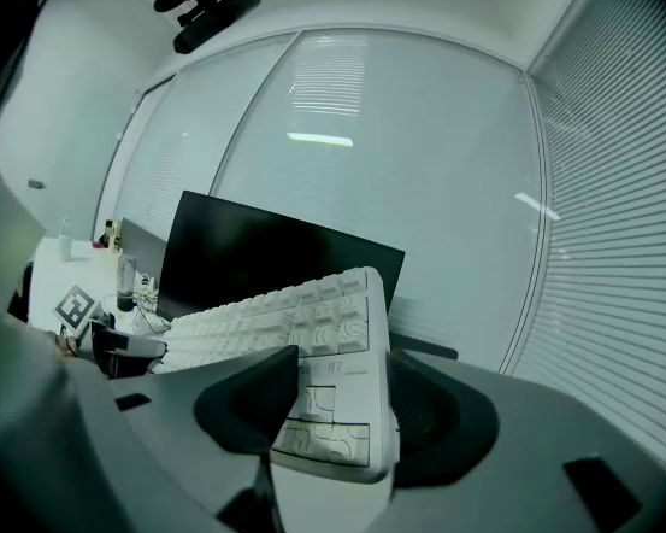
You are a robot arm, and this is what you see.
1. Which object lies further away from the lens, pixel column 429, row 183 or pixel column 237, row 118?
pixel column 237, row 118
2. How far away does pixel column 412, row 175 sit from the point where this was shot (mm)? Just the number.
533
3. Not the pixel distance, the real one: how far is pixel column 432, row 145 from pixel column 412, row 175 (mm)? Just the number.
152
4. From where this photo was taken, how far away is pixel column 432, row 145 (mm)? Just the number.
515
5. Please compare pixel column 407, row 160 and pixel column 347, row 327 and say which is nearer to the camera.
pixel column 347, row 327
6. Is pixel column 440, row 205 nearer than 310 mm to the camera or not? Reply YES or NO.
NO
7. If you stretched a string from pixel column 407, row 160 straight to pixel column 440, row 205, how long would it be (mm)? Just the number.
188
